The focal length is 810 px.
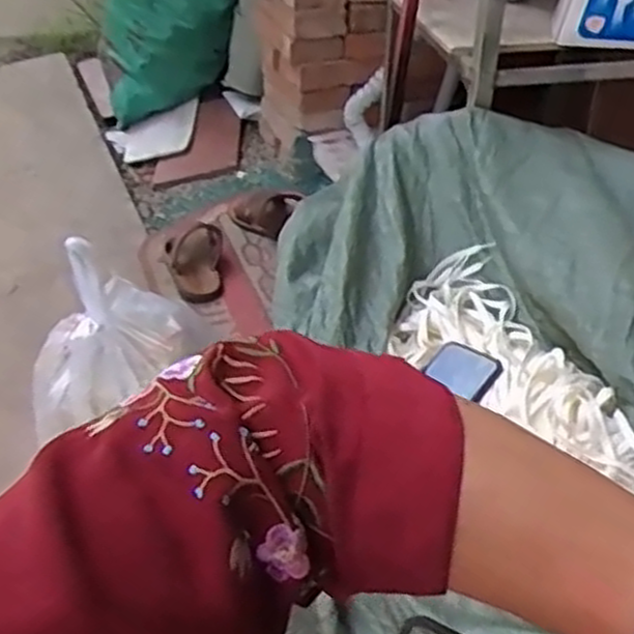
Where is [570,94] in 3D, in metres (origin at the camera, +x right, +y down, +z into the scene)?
(0.484, -0.424, 1.544)

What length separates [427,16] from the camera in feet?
3.781

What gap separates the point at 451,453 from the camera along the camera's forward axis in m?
0.255

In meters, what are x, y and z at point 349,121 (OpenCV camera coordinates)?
(0.059, -0.353, 1.453)

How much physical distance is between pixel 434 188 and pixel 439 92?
1.986ft

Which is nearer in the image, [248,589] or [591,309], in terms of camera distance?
[248,589]

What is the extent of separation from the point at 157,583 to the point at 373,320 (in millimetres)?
674

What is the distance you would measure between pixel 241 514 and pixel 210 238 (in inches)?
48.05

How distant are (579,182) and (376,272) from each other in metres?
0.262

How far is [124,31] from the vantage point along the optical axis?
180.5 centimetres

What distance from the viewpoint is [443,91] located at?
5.059ft

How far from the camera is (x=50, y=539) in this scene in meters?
0.225

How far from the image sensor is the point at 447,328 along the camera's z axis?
885mm

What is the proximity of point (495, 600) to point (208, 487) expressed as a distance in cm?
9.9

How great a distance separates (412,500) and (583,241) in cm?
64.5

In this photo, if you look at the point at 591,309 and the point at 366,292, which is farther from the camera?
the point at 366,292

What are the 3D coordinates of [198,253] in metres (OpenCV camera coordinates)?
(-0.210, -0.113, 1.424)

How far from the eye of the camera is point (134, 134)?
183.7 cm

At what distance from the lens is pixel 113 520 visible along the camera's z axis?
0.232 metres

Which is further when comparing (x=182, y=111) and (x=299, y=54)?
(x=182, y=111)

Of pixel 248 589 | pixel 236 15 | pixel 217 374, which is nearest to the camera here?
pixel 248 589

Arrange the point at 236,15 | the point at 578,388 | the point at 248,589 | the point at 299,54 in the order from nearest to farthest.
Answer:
1. the point at 248,589
2. the point at 578,388
3. the point at 299,54
4. the point at 236,15

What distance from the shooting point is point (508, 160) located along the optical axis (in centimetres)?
96.3
